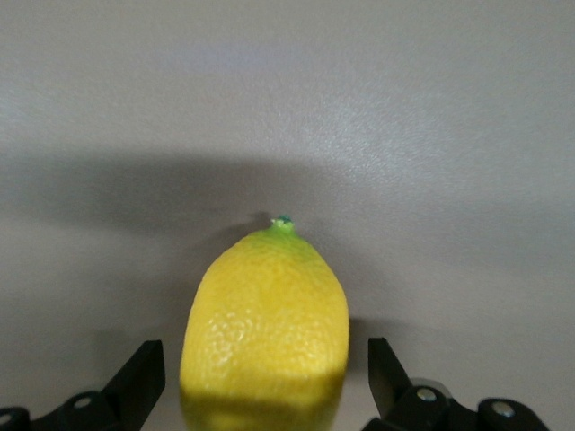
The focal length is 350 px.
> How much up or down, in gripper terms, separates the jaws' aim from the lemon near (266, 328)?
Up by 3.4 cm
